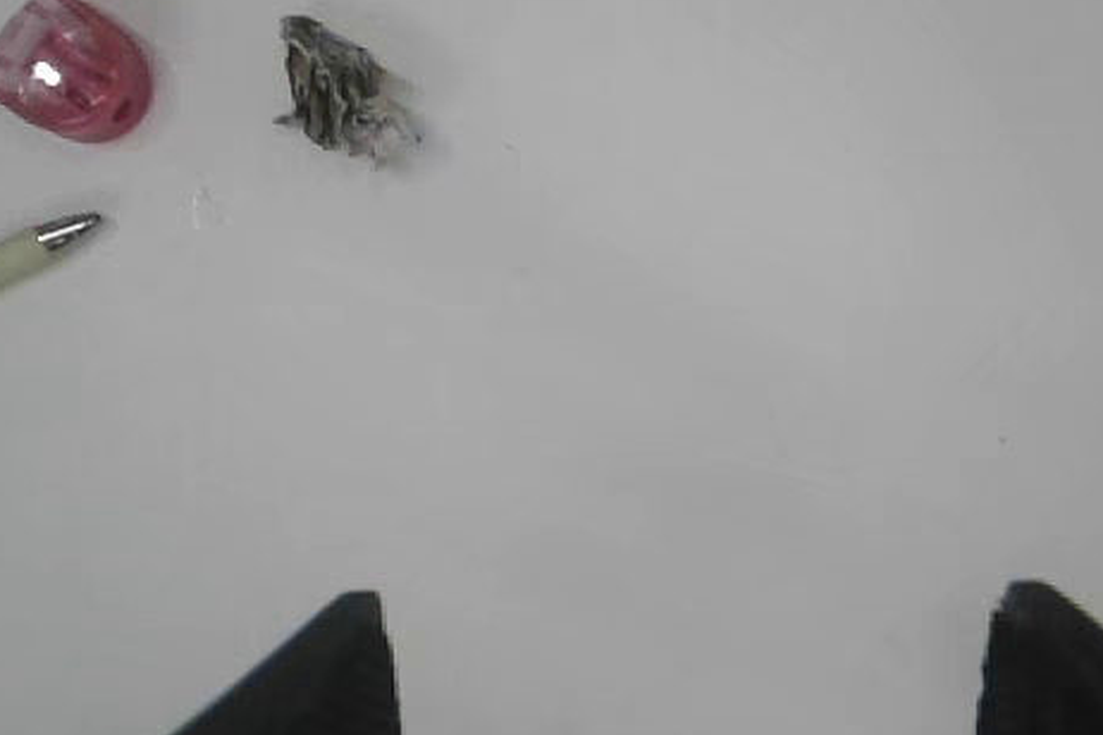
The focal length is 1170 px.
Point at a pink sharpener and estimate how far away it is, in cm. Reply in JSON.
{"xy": [63, 68], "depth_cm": 33.5}
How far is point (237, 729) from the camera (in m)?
0.089
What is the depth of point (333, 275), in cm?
35.1
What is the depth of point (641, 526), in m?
0.352
